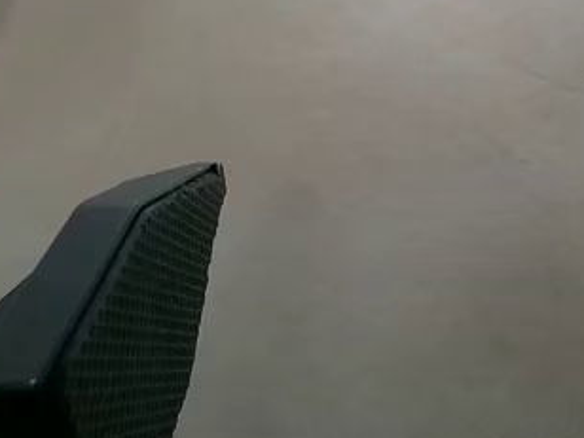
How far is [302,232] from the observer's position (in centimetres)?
13.6

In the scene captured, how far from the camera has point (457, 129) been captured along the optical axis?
14.7 centimetres

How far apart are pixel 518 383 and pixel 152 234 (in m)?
0.064

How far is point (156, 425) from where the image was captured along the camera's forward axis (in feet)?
0.266

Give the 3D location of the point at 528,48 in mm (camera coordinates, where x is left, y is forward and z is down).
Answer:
(-52, 157, -38)

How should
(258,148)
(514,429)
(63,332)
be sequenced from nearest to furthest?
(63,332)
(514,429)
(258,148)

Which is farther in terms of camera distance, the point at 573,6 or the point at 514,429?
the point at 573,6

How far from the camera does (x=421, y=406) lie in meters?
0.114

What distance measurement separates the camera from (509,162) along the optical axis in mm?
140

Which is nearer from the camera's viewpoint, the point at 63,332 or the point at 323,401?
the point at 63,332

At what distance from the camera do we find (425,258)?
12.9 centimetres

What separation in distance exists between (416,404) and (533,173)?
0.051m

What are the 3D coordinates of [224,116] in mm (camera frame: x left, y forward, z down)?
(14, 158, -22)

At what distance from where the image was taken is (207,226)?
0.332 feet

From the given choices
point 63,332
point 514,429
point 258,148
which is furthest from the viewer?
point 258,148

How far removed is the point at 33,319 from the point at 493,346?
7.5 cm

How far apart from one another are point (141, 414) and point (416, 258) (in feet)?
0.212

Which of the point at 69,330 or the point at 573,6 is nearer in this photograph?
the point at 69,330

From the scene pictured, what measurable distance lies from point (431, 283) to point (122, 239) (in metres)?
0.065

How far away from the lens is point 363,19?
0.171 m

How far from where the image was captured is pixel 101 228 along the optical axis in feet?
0.255

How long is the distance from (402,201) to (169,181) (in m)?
0.057

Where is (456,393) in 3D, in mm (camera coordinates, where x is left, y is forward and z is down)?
(-25, 115, 27)
